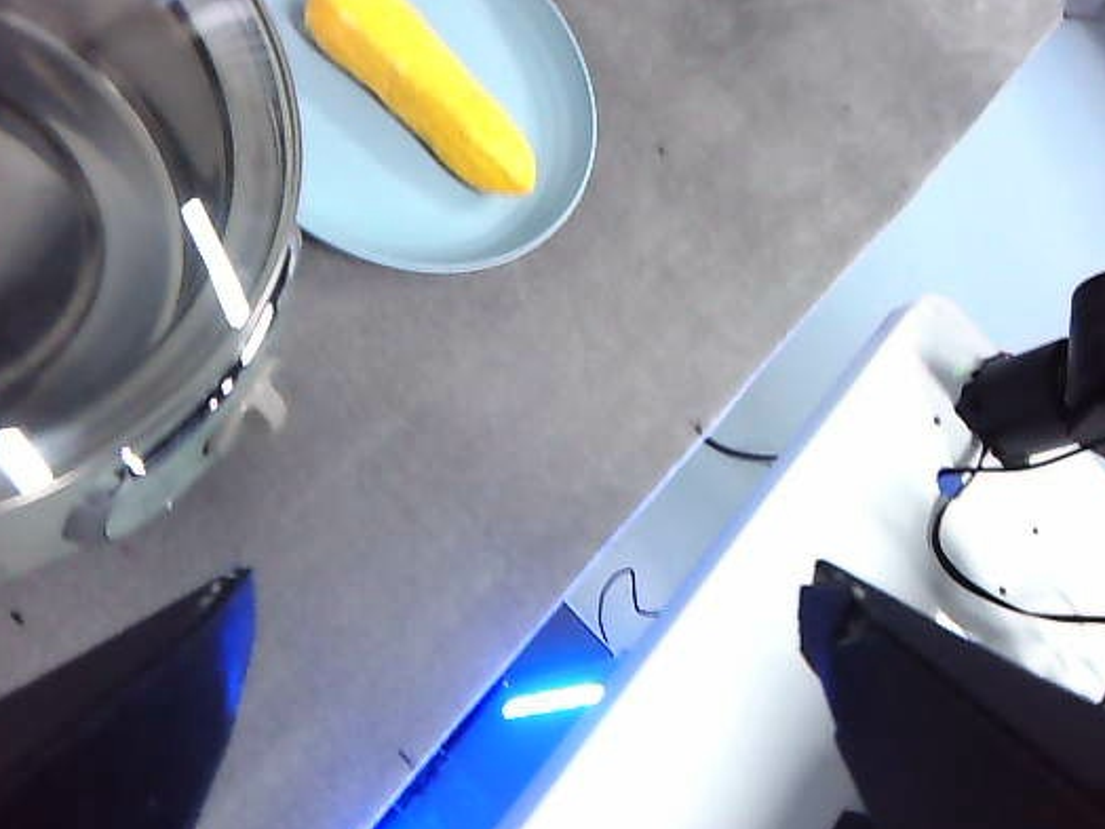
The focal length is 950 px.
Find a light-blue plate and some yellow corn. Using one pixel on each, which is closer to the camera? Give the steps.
Light-blue plate: pixel (538, 171), depth ≈ 48.5 cm
Yellow corn: pixel (418, 76), depth ≈ 43.9 cm
Comparison: 43.9 < 48.5
Closer to the camera: yellow corn
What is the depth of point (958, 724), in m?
0.078
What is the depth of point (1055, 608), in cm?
55.5
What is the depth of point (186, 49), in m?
0.316
